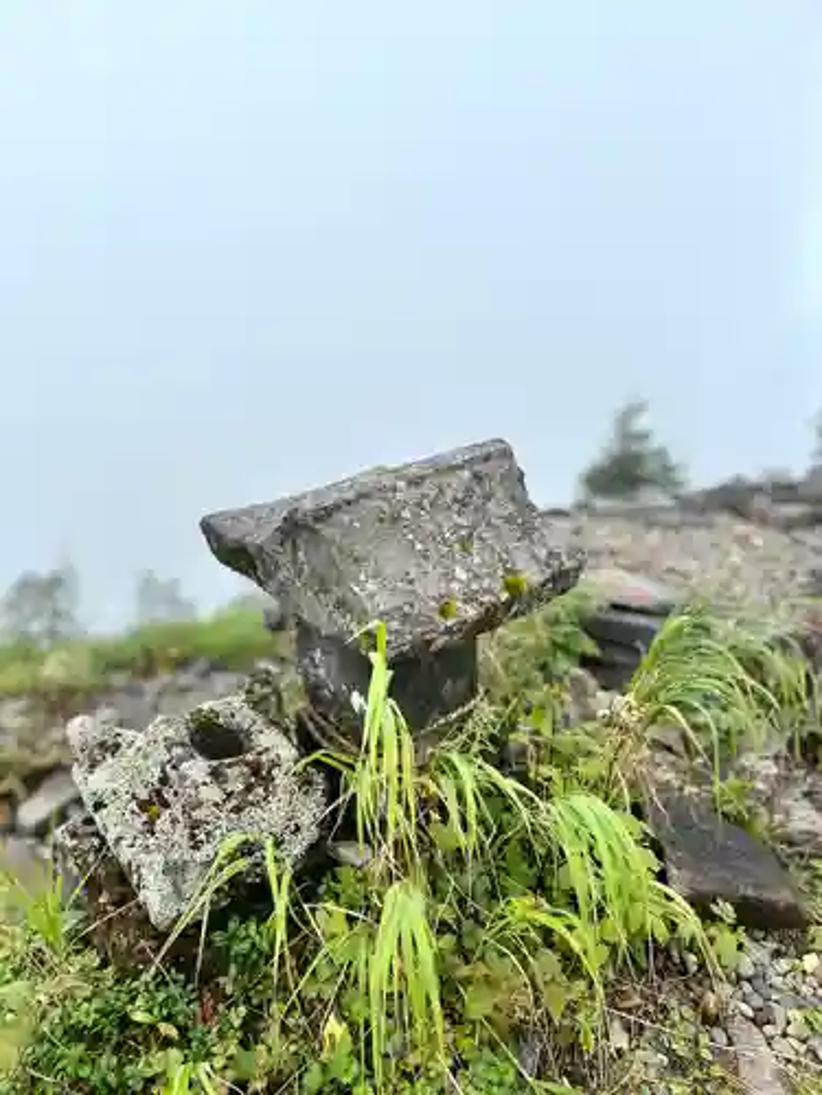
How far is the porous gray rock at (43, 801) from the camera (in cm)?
260.4
